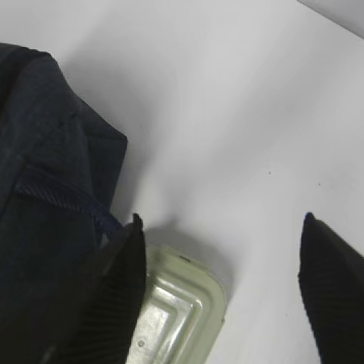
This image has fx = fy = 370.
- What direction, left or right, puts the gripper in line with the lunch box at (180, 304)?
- left
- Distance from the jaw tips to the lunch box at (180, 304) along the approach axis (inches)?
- 4.7 inches
